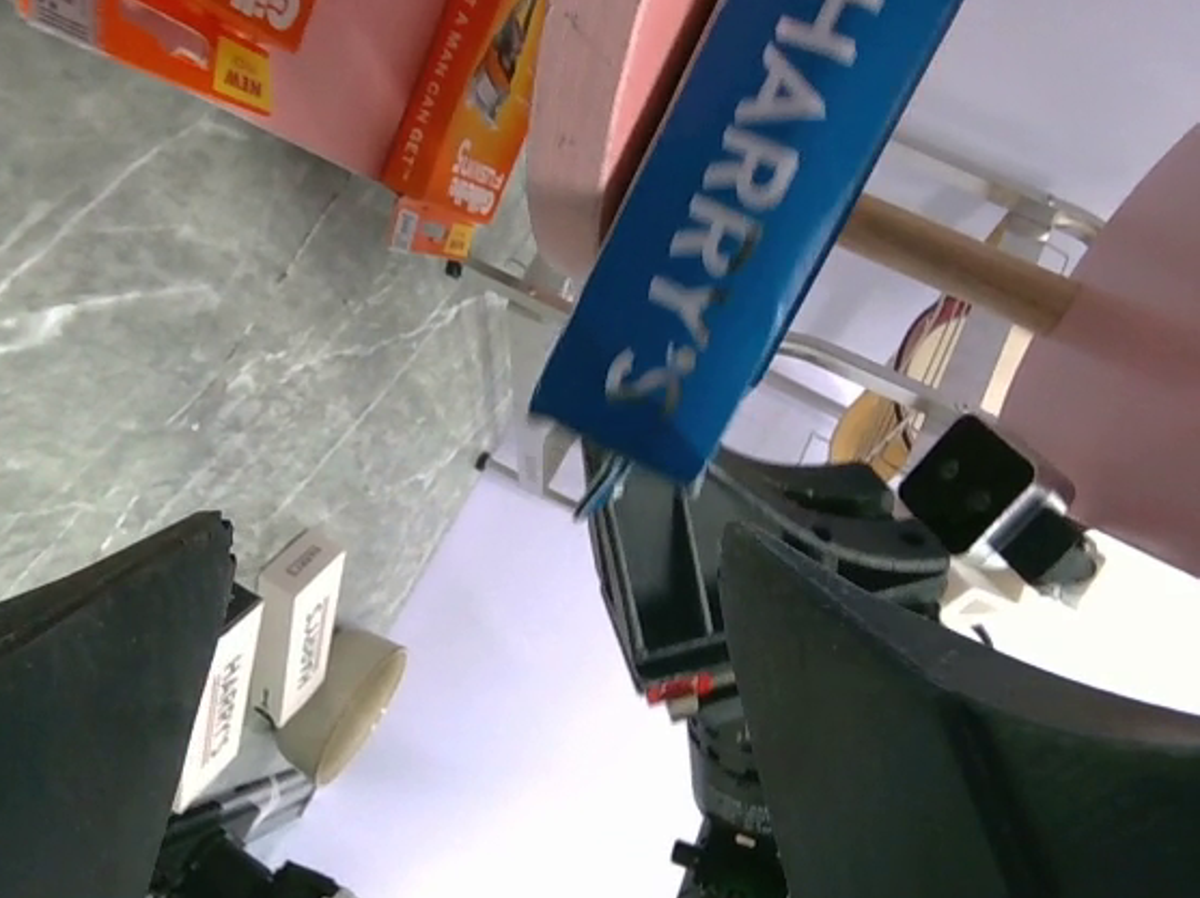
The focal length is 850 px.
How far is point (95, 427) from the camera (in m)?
0.36
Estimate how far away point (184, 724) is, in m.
0.13
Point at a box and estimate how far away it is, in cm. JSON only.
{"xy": [302, 580], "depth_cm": 57.4}
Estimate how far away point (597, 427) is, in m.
0.11
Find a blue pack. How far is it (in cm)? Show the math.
Position in the image: (839, 5)
Edge pixels: (667, 114), (850, 206)
Apparent size = sqrt((850 - 667)^2 + (206 - 114)^2) = 205 px
Actual size ≈ 2.8 cm
Distance from the camera = focal length * actual size / apparent size = 850 * 2.8 / 205 = 11.6 cm
